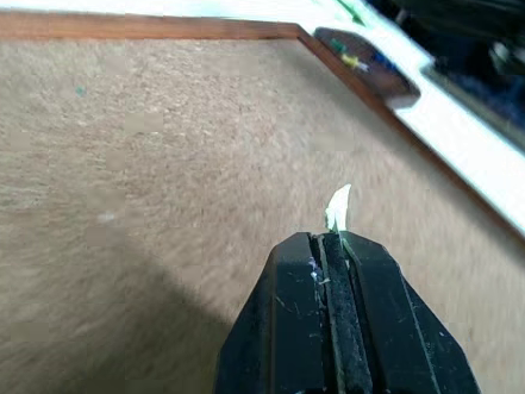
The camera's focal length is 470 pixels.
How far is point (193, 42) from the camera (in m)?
0.27
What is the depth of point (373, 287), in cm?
7.0
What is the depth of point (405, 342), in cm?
6.2
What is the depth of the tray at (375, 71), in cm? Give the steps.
Actual span ~ 9.7 cm
Edges: (331, 29), (411, 105)
Span in the image = sqrt((411 - 331)**2 + (105 - 29)**2) = 110 px
Distance from the camera = focal length * actual span / span in the image = 470 * 9.7 / 110 = 41.4 cm
